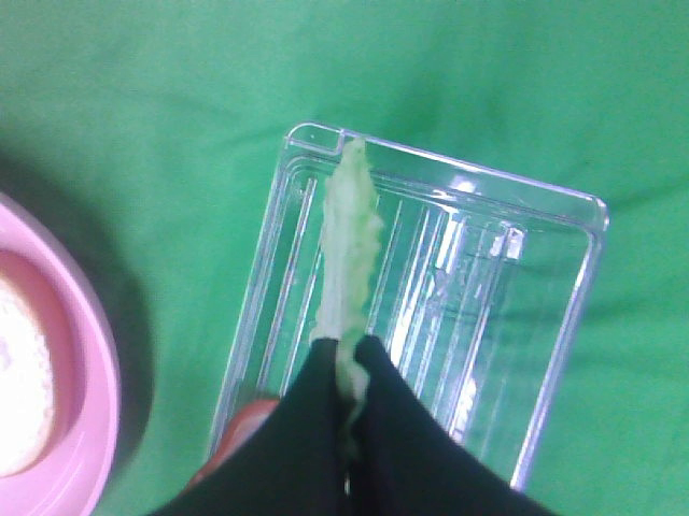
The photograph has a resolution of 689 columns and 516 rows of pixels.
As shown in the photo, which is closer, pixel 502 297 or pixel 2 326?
pixel 2 326

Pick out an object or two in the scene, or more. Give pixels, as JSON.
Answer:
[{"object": "lettuce leaf", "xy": [347, 238]}]

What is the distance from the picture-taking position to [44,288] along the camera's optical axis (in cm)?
22.0

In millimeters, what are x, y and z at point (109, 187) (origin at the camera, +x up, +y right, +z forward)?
(22, -100, 229)

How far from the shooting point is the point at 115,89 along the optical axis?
0.732ft

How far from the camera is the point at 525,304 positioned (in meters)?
0.268

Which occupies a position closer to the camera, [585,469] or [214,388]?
[214,388]

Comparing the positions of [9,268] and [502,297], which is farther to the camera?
[502,297]

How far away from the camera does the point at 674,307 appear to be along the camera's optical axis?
28.1cm

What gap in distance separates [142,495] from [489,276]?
19.4 centimetres

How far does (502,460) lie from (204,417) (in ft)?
0.501

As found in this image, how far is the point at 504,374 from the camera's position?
27.2 centimetres

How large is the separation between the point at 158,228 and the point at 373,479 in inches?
7.29

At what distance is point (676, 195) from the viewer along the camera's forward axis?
271 mm

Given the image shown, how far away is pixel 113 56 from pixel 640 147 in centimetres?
24.3

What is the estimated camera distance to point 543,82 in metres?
0.252

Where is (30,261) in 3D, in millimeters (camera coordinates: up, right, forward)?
(-9, -127, 221)

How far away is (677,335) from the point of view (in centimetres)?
28.4
